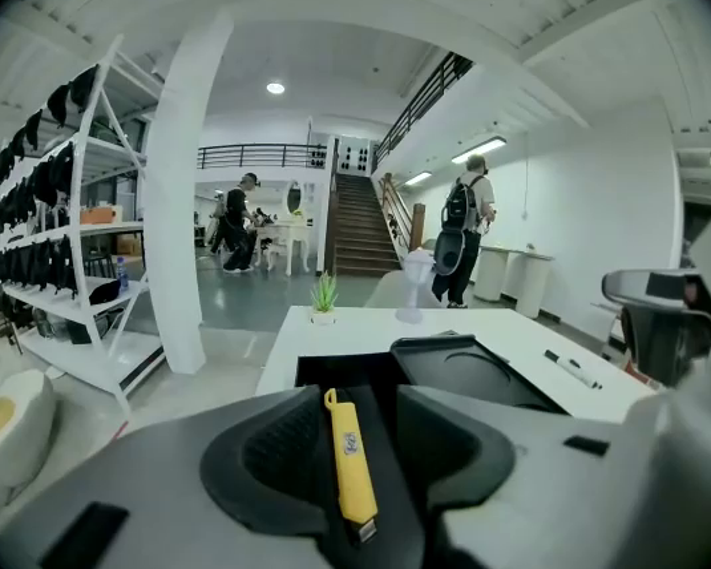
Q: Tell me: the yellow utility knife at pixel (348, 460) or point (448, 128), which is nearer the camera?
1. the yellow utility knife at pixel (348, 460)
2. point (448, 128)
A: 1
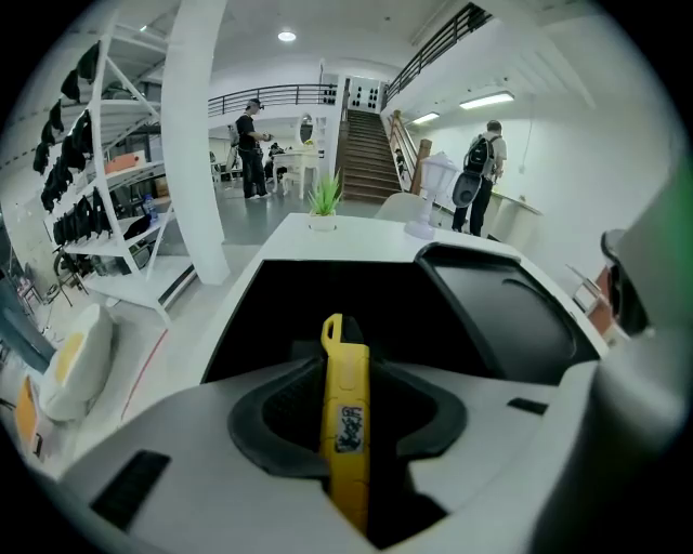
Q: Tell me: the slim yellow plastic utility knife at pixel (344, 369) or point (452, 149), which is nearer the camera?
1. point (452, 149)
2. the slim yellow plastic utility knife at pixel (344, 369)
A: 2
